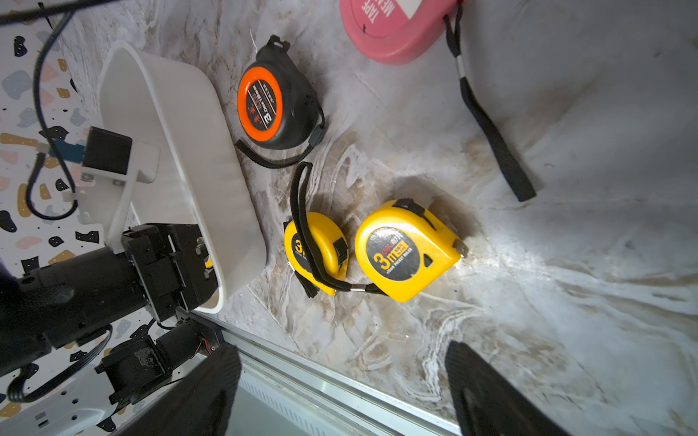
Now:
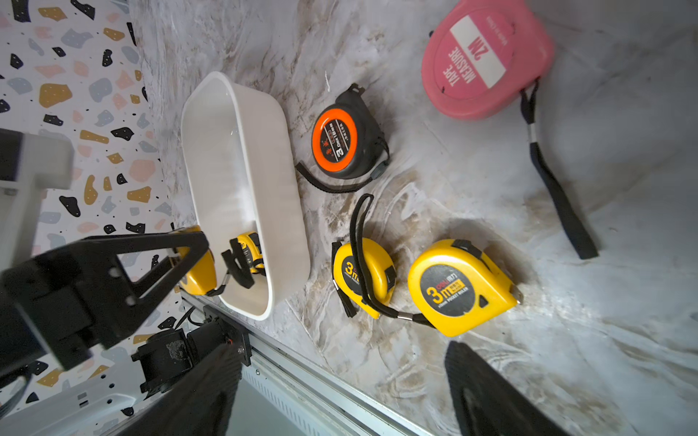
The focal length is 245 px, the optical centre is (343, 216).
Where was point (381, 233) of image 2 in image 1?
[329, 205]
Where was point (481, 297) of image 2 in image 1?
[425, 255]
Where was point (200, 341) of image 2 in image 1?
[171, 345]
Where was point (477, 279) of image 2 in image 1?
[419, 237]
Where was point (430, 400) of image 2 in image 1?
[396, 368]
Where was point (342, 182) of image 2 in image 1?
[284, 155]
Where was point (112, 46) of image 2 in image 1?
[24, 32]
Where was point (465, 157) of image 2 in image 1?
[400, 107]
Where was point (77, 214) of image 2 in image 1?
[13, 229]
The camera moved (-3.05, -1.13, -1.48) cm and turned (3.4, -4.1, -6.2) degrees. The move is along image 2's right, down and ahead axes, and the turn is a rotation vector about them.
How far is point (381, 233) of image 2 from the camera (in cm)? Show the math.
Same point in image 1: (329, 205)
Lens distortion: small
Without the rotation = (329, 205) rotated by (-3.4, 4.1, 6.2) degrees = (347, 219)
Parallax in x = 347 - 381 = -34 px
Pixels from centre = 347 - 343 = 4 px
Depth = (focal length · move right - pixels from centre · move ahead) / parallax = (245 · (-3.05) - 4 · (-1.48)) / (-34) = (-747.25 - (-5.92)) / (-34) = -741.33 / (-34) = 21.8 cm
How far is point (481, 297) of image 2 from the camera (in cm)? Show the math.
Same point in image 1: (425, 255)
Lens distortion: small
Without the rotation = (425, 255) rotated by (-3.4, 4.1, 6.2) degrees = (440, 281)
Parallax in x = 440 - 481 = -41 px
Pixels from centre = 440 - 343 = 97 px
Depth = (focal length · move right - pixels from centre · move ahead) / parallax = (245 · (-3.05) - 97 · (-1.48)) / (-41) = (-747.25 - (-143.56)) / (-41) = -603.69 / (-41) = 14.7 cm
